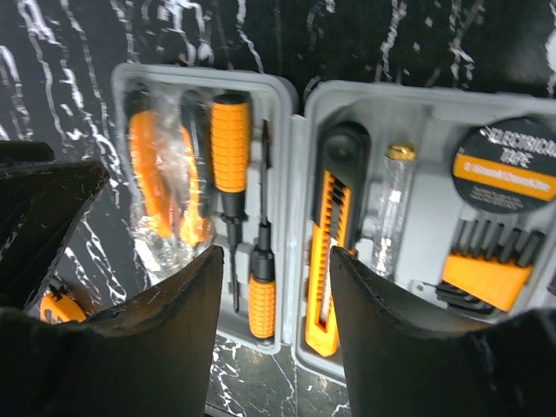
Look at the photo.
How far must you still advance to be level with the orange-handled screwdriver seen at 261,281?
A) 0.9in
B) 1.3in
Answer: B
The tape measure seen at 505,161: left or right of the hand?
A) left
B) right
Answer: B
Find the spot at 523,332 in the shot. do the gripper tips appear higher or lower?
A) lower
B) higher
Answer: B
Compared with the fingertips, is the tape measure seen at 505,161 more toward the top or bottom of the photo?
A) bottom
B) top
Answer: B
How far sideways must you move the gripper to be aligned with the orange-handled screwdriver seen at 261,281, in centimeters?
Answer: Left: 1.1cm
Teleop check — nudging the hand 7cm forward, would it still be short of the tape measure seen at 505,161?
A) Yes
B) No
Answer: B
